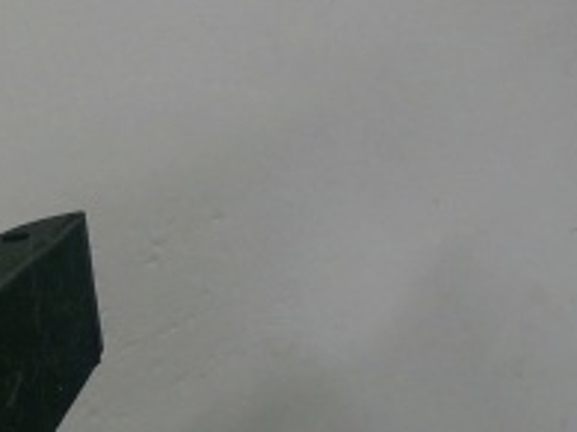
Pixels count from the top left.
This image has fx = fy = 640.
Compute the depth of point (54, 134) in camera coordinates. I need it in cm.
~18.0 cm
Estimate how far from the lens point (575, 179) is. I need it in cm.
~17.2 cm
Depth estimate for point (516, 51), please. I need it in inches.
~7.8 in
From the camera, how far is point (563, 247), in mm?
~160 mm
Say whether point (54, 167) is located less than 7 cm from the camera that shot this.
nope
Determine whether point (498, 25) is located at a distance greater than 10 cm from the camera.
yep
